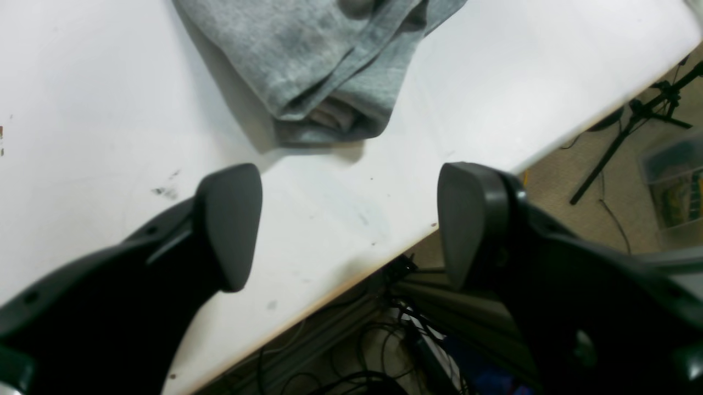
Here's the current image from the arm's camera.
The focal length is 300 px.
Under 150 millimeters from the camera, pixel [662, 50]?
[a] No [b] Yes
=> a
Need depth of pixel [523, 218] from the camera.
[a] 72 millimeters [b] 25 millimeters [c] 15 millimeters [d] 43 millimeters
=> a
Along the optical axis, what's the offset from pixel [240, 125] to pixel [651, 21]?
[a] 51 millimeters [b] 33 millimeters [c] 79 millimeters [d] 122 millimeters
=> b
From the camera's point of view, is pixel [363, 240] more than 100 millimeters away?
[a] Yes [b] No
=> a
What is the distance between the camera and pixel [548, 179]?
[a] 1666 millimeters [b] 2731 millimeters [c] 4478 millimeters [d] 1016 millimeters
=> d
Distance between pixel [363, 240] and pixel [240, 125] please
[a] 200 millimeters [b] 96 millimeters
=> b
How far is pixel [552, 188] from where the picture was taken?
[a] 1011 millimeters [b] 5931 millimeters [c] 3288 millimeters [d] 1823 millimeters
=> a
I need the actual distance from pixel [552, 188] to pixel [662, 50], not the on-screen one.
[a] 2283 millimeters [b] 927 millimeters [c] 591 millimeters [d] 1455 millimeters
=> b
